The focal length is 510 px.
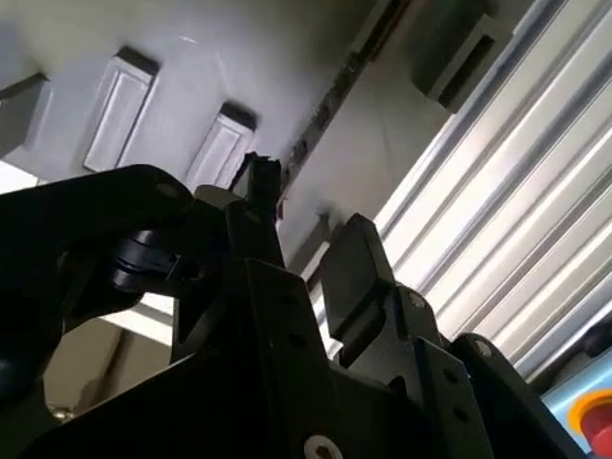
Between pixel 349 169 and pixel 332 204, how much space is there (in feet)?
0.062

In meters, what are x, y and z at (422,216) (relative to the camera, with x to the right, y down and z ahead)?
(0.059, -0.007, 0.259)

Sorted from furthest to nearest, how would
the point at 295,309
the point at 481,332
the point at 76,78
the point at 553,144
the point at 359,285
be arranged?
the point at 481,332, the point at 553,144, the point at 76,78, the point at 359,285, the point at 295,309

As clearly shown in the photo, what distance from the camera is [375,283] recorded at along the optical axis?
0.122 metres

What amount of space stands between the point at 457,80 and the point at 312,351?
15.4 cm

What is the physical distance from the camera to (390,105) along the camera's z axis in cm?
22.2

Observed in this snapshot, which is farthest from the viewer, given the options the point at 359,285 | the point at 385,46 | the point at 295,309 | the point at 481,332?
the point at 481,332

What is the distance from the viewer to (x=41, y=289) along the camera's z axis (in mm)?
70

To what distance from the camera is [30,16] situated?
0.650 feet

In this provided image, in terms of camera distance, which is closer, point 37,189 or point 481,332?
point 37,189

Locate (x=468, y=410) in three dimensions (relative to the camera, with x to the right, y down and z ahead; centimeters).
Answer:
(2.7, 3.0, 8.4)

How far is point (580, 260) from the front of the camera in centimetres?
27.5

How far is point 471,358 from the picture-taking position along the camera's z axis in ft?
0.359

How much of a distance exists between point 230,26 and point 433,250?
0.149m

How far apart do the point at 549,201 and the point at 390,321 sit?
0.598 feet

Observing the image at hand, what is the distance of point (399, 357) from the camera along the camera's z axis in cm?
9.9

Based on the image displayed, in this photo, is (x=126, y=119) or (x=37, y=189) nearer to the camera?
(x=37, y=189)

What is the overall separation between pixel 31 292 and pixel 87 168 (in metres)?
0.169

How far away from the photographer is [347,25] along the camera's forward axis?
206 millimetres

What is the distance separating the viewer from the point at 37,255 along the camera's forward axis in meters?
0.074

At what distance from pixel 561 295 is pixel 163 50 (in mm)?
243

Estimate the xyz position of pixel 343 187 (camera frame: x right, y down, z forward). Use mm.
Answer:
(17, -19, 240)

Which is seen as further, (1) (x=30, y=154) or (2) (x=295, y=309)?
(1) (x=30, y=154)
